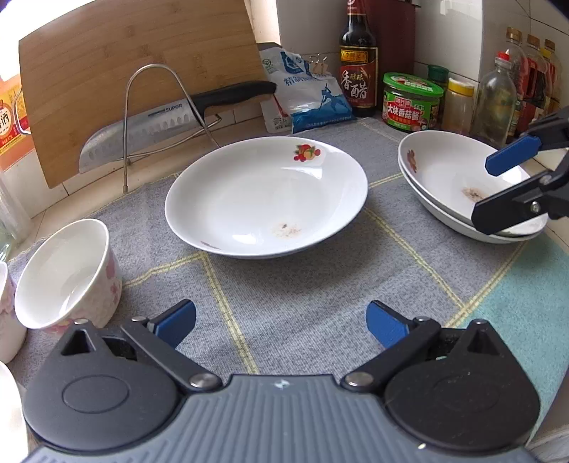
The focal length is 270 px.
Can you tell how far the spot at (440, 211) is from the camera? Report lengths in cm. Answer in JSON.
=> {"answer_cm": 18.4}
Find the depth of the spot at (402, 157). Report lengths in cm. Answer in JSON.
=> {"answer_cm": 22.8}
Can you tell me whether the spot at (420, 72) or the spot at (120, 302) is closer to the camera? Answer in JSON.
=> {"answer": "spot at (120, 302)"}
Seen from the camera, which is farther off, the spot at (85, 347) or the spot at (382, 193)? Answer in JSON.
=> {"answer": "spot at (382, 193)"}
In this image, is the spot at (296, 186) over 10 cm away from the camera? Answer in JSON.
=> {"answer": true}
What is the Euclidean distance between the spot at (420, 72) and the spot at (402, 157)? Report lengths in cm. Answer in JSON.
=> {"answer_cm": 33.6}
